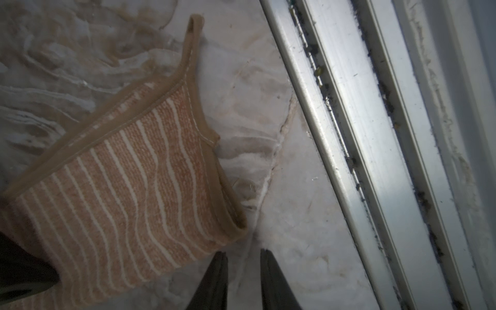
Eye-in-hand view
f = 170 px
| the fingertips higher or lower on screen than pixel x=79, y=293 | higher |
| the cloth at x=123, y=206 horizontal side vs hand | left |
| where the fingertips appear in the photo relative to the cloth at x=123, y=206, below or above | below |
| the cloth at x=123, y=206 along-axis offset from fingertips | 3.7cm |
